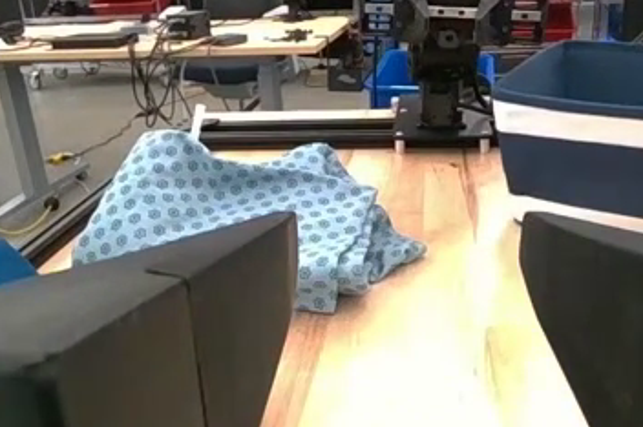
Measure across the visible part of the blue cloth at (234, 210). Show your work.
Real size ≈ 26.4 cm
Edges: (111, 186), (422, 249)
Size in the image = sqrt((422 - 111)^2 + (249 - 186)^2) = 317 px
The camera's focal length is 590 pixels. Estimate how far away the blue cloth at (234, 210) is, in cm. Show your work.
Distance = focal length * real size / size in the image = 590 * 26.4 / 317 = 49.1 cm
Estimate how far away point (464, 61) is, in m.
0.73
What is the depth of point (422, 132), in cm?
76.6
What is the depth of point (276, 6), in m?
2.74
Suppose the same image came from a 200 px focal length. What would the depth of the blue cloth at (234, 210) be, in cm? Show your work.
Distance = focal length * real size / size in the image = 200 * 26.4 / 317 = 16.7 cm
